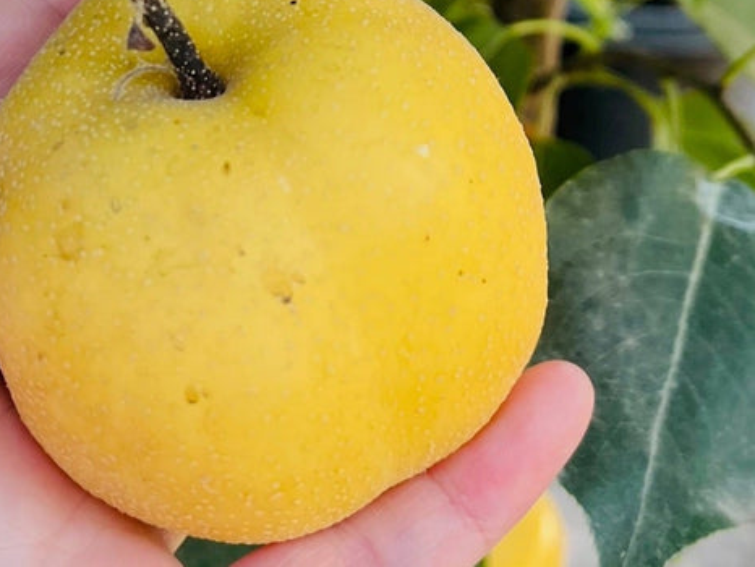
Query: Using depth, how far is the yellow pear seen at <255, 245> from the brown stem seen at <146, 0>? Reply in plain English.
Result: It comes to 3.8 cm.
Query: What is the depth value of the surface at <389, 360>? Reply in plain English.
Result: Around 25.6 cm.
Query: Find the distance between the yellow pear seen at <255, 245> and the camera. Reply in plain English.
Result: It's about 24.7 cm away.
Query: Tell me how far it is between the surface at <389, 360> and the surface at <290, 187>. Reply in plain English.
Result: Estimated: 3.0 cm.
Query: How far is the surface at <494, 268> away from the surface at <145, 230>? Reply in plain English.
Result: Roughly 5.3 cm.
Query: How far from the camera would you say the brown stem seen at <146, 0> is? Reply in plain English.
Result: 25.0 cm from the camera.
